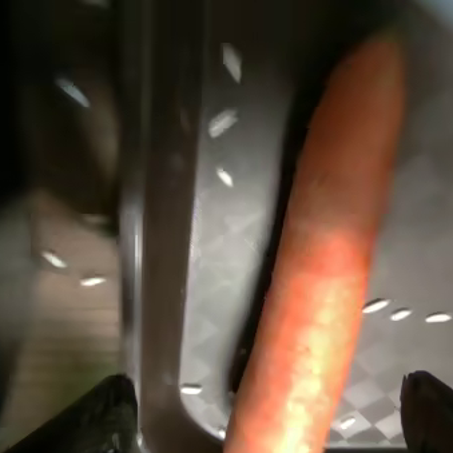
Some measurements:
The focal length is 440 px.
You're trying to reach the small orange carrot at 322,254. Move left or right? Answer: Right.
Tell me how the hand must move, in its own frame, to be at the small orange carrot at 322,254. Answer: Right by 1.3 cm, up by 2.6 cm, forward by 1.6 cm.
